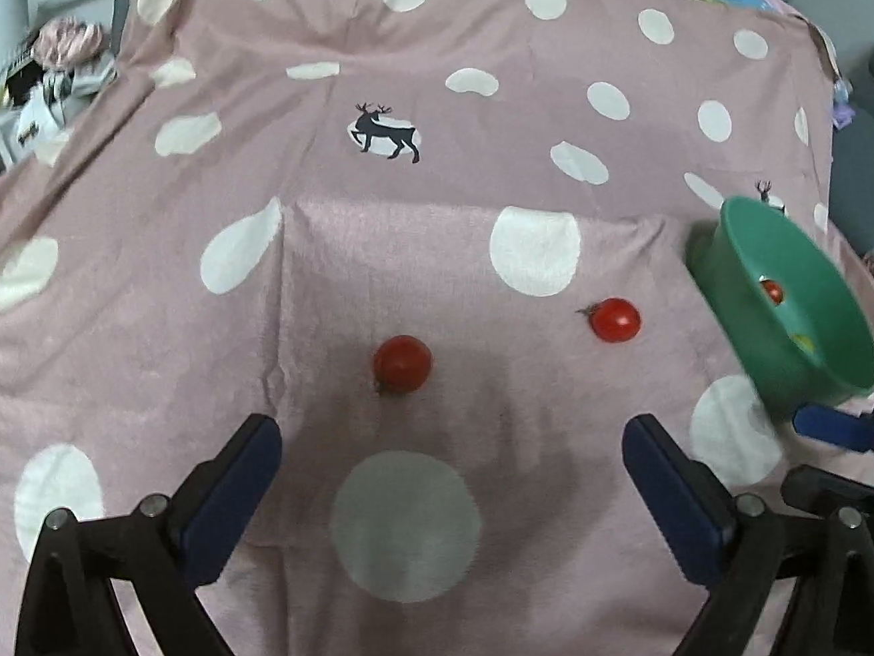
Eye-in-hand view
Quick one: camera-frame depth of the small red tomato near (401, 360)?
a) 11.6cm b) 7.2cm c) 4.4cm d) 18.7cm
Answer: d
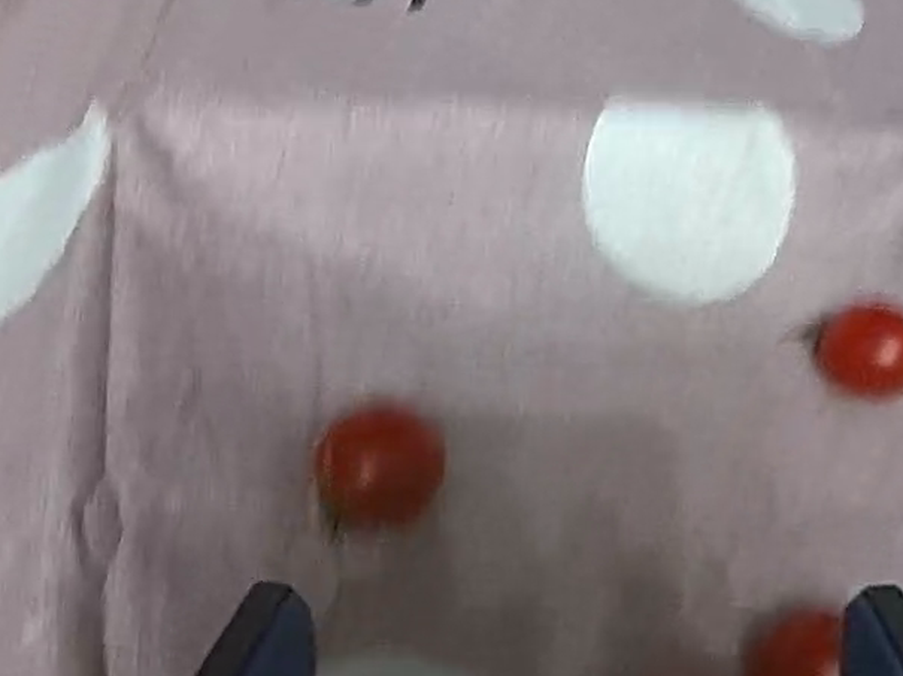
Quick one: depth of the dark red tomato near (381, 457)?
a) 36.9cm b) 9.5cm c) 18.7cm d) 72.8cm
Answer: c
